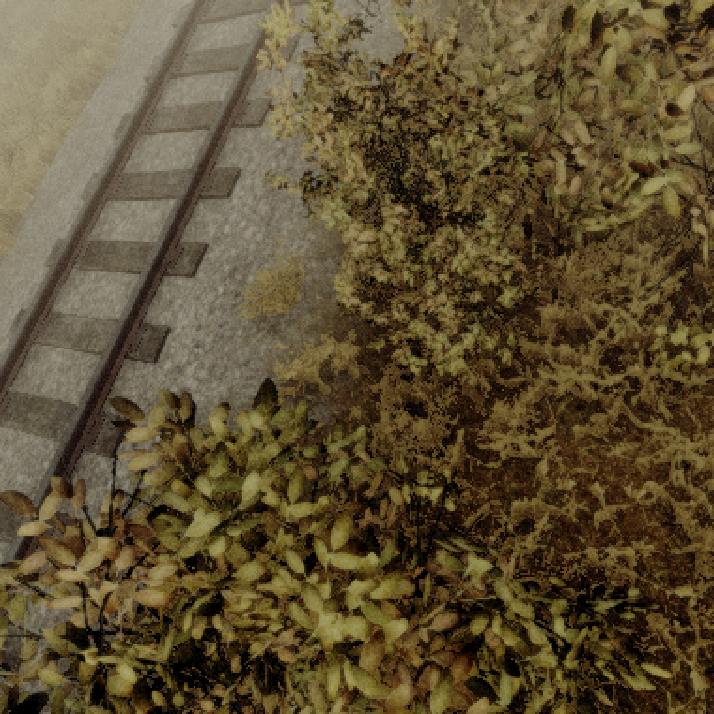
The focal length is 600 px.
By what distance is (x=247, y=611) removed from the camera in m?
2.62

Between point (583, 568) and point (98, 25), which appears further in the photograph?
point (98, 25)

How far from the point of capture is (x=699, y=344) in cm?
437

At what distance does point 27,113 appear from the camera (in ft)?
35.1

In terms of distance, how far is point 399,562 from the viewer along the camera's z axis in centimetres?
504

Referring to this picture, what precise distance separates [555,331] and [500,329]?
519 millimetres

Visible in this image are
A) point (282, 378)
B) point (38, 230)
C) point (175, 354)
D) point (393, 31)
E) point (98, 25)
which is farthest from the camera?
point (98, 25)

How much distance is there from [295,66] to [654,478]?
6.18 meters

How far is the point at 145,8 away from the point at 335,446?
381 inches

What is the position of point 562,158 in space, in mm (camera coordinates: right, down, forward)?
(1451, -1379, 4291)

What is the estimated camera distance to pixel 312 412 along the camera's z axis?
5680mm

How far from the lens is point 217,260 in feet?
21.6

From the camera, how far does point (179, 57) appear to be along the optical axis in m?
8.59

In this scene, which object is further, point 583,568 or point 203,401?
point 203,401

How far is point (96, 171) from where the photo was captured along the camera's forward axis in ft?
27.2

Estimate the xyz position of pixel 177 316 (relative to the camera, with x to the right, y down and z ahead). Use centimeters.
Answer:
(-189, -41, 641)

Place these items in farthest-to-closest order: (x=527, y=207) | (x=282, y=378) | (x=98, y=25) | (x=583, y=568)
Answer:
(x=98, y=25)
(x=282, y=378)
(x=527, y=207)
(x=583, y=568)

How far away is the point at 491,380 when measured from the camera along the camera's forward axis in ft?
17.8

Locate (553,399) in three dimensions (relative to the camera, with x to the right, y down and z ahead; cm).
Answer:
(170, 38, 516)

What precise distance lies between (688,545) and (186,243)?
561 cm

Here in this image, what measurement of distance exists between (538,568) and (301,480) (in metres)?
2.71

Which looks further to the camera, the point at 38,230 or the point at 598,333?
the point at 38,230

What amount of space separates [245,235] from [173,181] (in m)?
1.48
